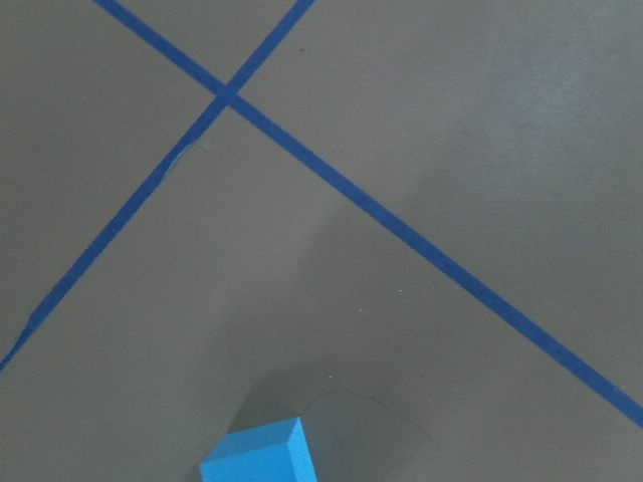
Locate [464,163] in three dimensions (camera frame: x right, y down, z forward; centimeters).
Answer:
(9.3, -5.0, 30.1)

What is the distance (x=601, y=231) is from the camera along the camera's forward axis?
29.1 cm

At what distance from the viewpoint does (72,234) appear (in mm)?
316

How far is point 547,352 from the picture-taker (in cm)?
28.5

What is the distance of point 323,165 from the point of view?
0.308 m

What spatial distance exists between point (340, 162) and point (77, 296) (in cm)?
19.8

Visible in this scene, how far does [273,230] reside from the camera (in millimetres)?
306

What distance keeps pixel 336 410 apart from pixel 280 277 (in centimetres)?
9.1

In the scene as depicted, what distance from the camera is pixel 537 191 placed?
29.6cm

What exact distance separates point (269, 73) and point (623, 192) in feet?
0.797

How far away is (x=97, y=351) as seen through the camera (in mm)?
306

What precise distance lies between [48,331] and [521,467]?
0.315 m

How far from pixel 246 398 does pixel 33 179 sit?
21.1cm

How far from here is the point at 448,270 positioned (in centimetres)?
29.5

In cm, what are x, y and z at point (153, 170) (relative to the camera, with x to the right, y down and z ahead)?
(-11.5, -4.7, 31.6)

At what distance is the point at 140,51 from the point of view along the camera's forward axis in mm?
327

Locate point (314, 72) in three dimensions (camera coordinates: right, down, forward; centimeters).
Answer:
(-0.5, -11.4, 31.6)

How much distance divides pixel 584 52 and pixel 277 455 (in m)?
0.313
